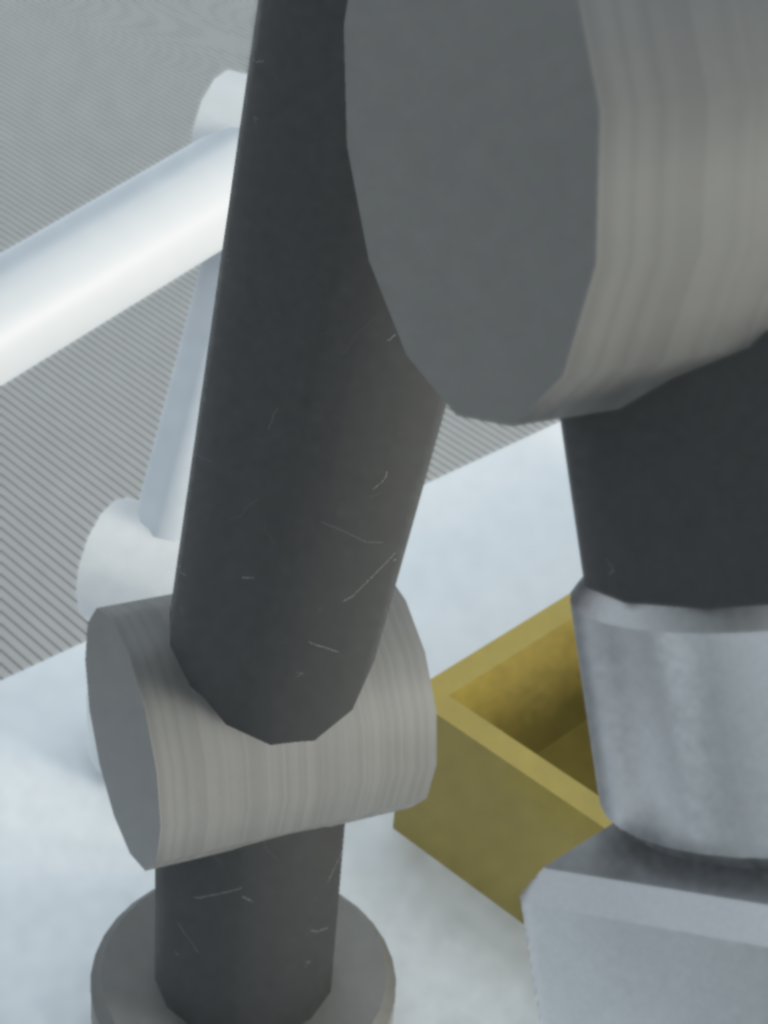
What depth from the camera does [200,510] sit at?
539 millimetres

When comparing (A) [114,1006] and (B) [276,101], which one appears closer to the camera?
(B) [276,101]

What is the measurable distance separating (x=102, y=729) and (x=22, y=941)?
0.508 feet

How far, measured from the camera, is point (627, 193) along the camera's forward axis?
240 millimetres

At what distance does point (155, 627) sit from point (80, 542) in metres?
1.588

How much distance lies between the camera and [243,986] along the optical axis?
2.176 ft

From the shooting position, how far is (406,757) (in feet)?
2.015

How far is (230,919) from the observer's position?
2.118 ft

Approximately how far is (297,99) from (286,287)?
0.172 feet

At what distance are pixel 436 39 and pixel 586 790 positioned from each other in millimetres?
502

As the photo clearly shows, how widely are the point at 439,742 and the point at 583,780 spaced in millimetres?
103

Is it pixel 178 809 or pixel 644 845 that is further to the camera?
pixel 178 809

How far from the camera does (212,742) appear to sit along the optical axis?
1.924ft

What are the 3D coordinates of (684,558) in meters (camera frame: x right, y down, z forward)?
(0.043, 0.007, 0.277)

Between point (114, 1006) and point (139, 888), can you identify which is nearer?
point (114, 1006)

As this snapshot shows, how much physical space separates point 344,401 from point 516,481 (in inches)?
22.79

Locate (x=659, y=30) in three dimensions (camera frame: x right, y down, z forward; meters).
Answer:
(0.034, -0.060, 0.238)

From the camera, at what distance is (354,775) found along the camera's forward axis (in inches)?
23.96

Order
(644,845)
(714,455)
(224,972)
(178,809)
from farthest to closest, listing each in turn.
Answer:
(224,972) → (178,809) → (644,845) → (714,455)

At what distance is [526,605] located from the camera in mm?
960

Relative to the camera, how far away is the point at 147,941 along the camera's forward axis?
714 millimetres

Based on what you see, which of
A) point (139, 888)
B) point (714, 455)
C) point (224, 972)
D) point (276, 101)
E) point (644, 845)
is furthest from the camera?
point (139, 888)

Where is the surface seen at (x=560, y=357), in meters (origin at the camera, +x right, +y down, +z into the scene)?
(0.023, -0.021, 0.255)
